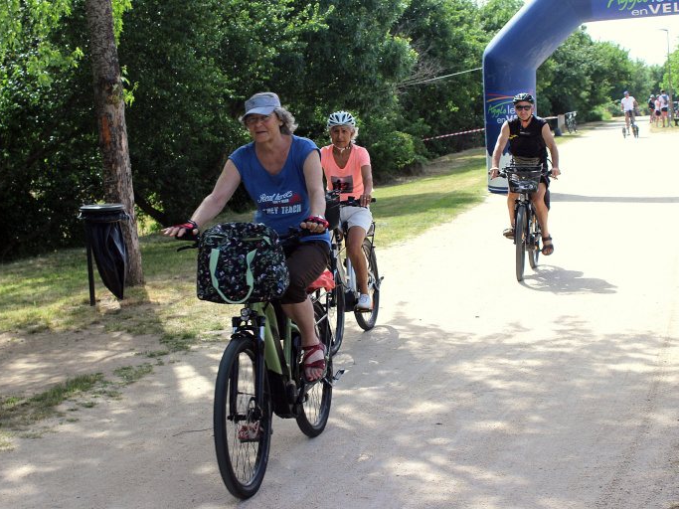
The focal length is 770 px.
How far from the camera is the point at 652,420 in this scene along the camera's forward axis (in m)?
4.32

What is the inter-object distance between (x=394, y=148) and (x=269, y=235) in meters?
22.1

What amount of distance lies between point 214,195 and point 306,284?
76 cm

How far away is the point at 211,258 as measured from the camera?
351cm

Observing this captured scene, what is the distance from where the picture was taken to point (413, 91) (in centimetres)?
3422

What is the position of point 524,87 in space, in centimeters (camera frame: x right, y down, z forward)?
(397, -357, 1636)

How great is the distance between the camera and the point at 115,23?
36.0ft

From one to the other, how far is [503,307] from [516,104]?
2.70m

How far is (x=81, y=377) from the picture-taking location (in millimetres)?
5963

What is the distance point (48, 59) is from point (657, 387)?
905 centimetres

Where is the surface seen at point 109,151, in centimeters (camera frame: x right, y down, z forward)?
(-269, -121, 904)

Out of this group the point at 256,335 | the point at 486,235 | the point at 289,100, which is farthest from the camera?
the point at 289,100

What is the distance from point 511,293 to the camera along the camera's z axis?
7794 millimetres

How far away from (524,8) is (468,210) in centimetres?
467

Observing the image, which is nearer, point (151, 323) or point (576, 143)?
point (151, 323)

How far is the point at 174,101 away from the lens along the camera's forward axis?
14.5m

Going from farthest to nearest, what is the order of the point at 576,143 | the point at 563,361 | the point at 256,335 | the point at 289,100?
the point at 576,143 → the point at 289,100 → the point at 563,361 → the point at 256,335

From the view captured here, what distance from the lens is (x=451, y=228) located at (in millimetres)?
12582

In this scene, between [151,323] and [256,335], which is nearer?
[256,335]

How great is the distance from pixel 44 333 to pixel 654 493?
6023 mm

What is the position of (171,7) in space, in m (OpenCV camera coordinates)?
(-3.05, -4.49, 13.99)

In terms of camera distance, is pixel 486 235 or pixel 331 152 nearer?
pixel 331 152

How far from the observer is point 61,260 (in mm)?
14058
